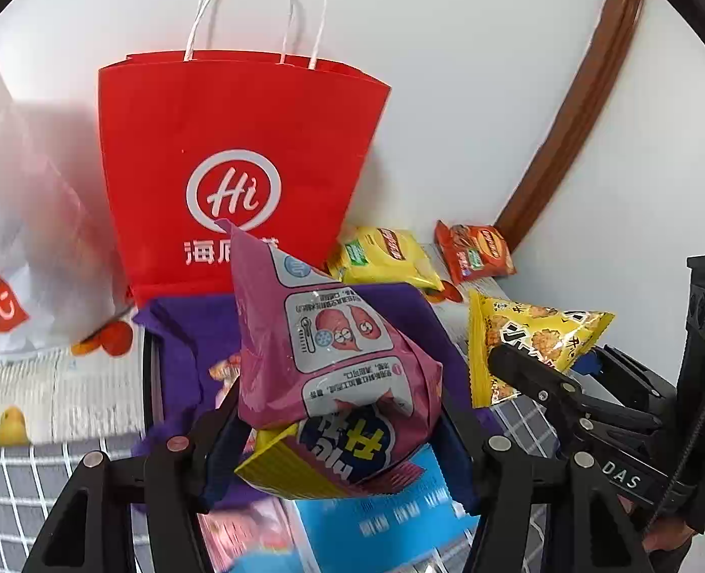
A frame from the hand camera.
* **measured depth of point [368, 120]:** 0.24 metres.
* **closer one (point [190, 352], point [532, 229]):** Point [190, 352].
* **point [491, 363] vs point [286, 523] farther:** Point [286, 523].
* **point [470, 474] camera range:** 0.07 metres.
